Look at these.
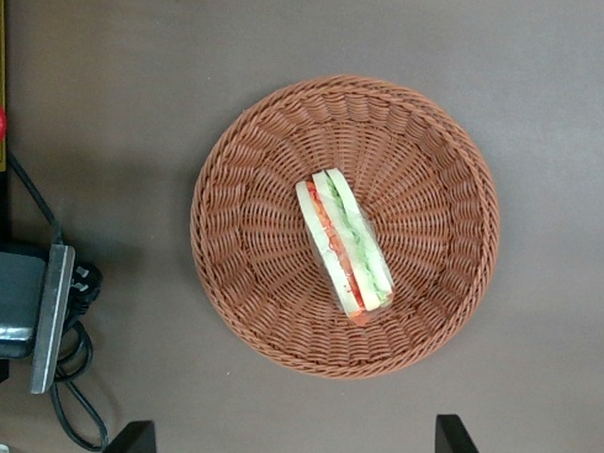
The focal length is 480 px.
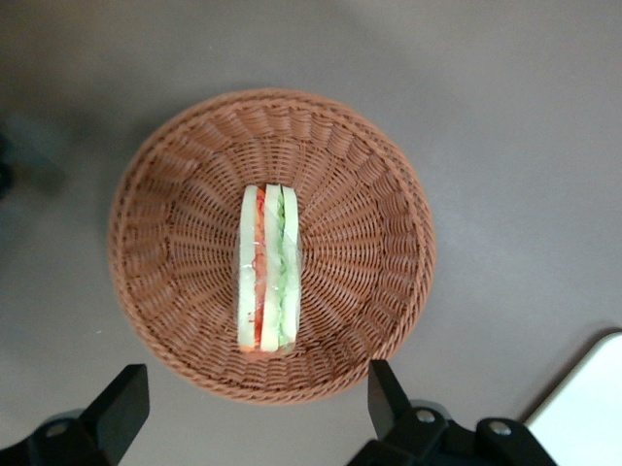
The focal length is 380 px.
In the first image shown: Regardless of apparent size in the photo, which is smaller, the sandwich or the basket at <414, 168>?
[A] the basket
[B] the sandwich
B
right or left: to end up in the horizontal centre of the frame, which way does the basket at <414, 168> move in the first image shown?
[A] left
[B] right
A
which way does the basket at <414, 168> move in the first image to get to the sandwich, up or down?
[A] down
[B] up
A
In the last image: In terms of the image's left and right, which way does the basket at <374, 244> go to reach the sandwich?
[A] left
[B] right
A
